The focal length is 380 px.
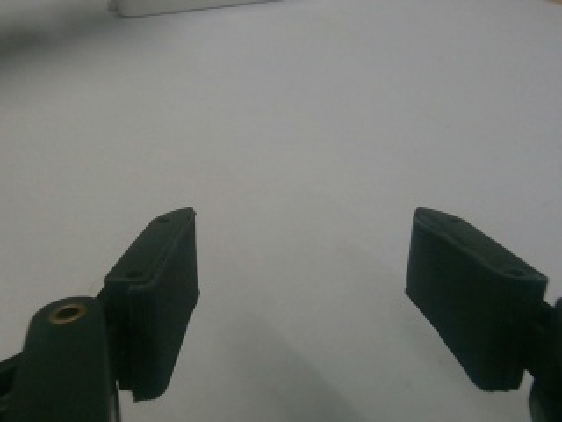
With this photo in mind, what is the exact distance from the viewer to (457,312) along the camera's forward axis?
3.29 inches

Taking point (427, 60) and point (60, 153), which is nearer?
point (60, 153)

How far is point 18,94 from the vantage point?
10.44 inches

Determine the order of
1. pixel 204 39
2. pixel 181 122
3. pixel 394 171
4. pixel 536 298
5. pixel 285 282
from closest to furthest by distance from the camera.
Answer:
1. pixel 536 298
2. pixel 285 282
3. pixel 394 171
4. pixel 181 122
5. pixel 204 39

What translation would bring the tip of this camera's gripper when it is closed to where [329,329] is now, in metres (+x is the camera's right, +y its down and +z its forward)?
(0.015, 0.039, 0.034)

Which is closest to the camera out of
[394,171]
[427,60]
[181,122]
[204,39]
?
[394,171]

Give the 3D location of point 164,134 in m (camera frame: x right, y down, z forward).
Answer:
(-0.072, -0.047, 0.231)

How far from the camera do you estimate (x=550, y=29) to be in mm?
320

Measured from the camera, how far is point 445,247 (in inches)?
3.37

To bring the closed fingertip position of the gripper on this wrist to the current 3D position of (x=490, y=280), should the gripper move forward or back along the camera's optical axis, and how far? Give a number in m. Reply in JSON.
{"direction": "back", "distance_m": 0.040}

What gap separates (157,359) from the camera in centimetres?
6.8

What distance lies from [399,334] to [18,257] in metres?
0.168

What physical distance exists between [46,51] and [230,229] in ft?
0.858

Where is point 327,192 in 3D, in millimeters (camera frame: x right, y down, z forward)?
(23, -9, 197)

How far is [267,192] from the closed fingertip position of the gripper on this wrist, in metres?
0.086

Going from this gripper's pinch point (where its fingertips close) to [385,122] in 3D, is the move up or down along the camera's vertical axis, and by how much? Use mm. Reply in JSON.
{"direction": "up", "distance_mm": 61}

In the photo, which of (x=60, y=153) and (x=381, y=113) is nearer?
(x=60, y=153)

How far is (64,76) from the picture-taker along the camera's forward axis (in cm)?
28.2

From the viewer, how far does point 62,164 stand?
0.212 m

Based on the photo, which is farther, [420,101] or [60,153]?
[420,101]

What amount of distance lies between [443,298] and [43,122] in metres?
0.258

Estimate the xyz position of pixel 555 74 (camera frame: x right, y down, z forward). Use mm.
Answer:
(189, -94, 272)

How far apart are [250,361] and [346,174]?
0.360ft

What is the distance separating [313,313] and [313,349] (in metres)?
0.014

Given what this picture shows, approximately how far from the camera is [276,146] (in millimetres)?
222

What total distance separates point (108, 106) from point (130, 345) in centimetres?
22.9

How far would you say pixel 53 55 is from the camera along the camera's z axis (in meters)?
0.306
